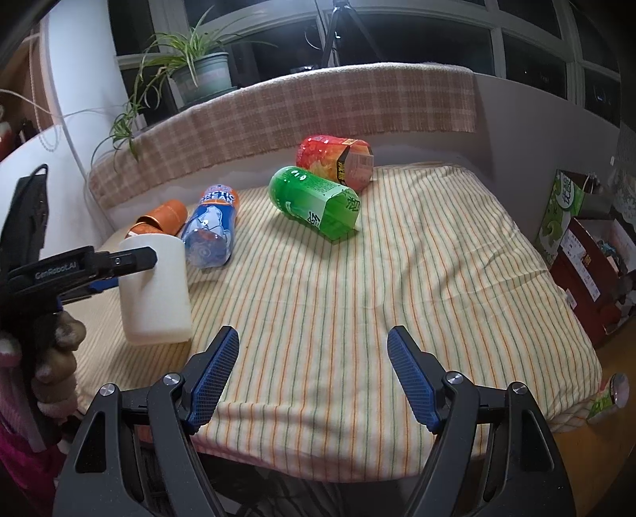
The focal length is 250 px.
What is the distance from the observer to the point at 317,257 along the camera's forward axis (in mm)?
269

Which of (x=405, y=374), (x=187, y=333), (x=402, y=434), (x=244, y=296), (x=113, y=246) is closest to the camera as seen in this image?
(x=405, y=374)

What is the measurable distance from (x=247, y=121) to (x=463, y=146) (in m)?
0.413

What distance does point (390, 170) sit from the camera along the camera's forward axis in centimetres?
37.8

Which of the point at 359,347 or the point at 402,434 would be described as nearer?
the point at 402,434

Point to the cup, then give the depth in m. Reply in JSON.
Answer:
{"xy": [156, 288], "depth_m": 0.177}

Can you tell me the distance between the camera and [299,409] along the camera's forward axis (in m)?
0.151

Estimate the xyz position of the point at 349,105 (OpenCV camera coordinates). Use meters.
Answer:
(0.060, -0.270, 0.348)

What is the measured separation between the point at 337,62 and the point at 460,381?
3.915 feet

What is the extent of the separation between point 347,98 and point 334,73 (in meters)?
0.050

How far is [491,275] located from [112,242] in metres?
0.747

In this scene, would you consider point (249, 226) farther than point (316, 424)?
Yes

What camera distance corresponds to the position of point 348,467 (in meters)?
0.119

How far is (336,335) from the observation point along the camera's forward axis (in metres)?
0.195

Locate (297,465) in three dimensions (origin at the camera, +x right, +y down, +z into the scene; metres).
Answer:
(-0.011, 0.137, 0.126)

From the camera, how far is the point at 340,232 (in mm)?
283

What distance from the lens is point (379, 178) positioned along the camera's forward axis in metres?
0.365

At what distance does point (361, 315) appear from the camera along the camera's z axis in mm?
202
